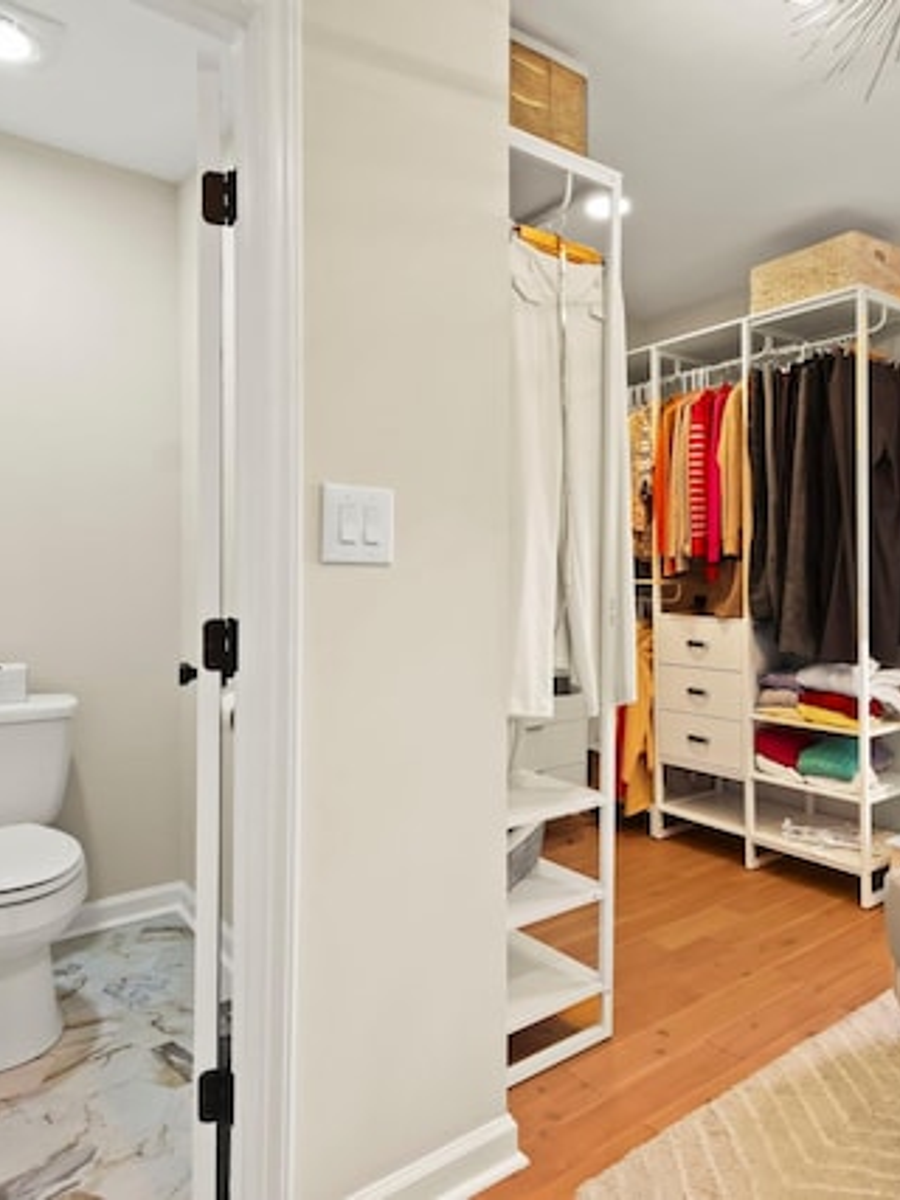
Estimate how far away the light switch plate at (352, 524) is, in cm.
132.8
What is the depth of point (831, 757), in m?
2.965
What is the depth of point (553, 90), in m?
1.947
